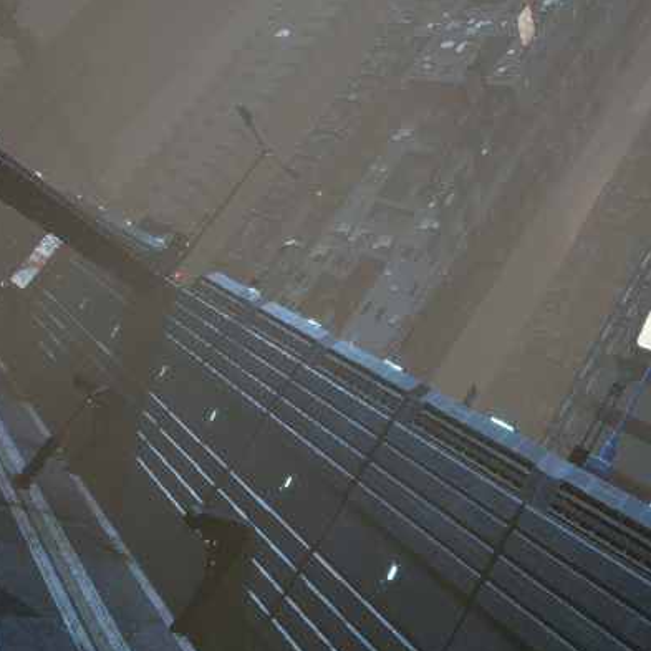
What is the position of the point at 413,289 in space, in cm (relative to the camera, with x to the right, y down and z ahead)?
(720, -313, 4314)

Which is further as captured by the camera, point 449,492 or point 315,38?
point 315,38

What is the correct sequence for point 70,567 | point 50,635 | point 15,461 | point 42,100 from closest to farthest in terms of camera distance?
1. point 50,635
2. point 70,567
3. point 15,461
4. point 42,100

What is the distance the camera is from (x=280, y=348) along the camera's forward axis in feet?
92.3

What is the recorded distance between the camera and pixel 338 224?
5104 cm

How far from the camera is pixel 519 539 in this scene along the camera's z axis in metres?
18.3

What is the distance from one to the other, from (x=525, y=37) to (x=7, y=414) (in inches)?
1975

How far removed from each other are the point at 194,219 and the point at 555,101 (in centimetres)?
4417

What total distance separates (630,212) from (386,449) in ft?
187

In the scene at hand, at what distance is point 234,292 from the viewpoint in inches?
1271

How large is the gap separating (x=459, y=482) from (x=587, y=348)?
45.6 meters

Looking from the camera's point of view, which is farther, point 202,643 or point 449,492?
point 202,643

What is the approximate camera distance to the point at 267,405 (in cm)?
2626

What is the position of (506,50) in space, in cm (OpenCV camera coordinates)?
(1724, -2637, 4852)

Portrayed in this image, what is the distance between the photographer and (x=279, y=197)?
53171mm

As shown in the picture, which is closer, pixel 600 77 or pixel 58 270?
pixel 58 270

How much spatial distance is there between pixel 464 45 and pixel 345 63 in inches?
1178

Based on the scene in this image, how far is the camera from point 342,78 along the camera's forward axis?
248 ft

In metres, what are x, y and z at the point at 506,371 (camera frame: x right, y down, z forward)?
(21.17, 5.20, 62.29)

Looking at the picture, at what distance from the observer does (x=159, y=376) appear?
31.5 m

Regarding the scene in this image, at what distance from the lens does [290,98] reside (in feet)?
238

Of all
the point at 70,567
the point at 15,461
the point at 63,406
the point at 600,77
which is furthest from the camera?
the point at 600,77

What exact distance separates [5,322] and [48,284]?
4254 mm
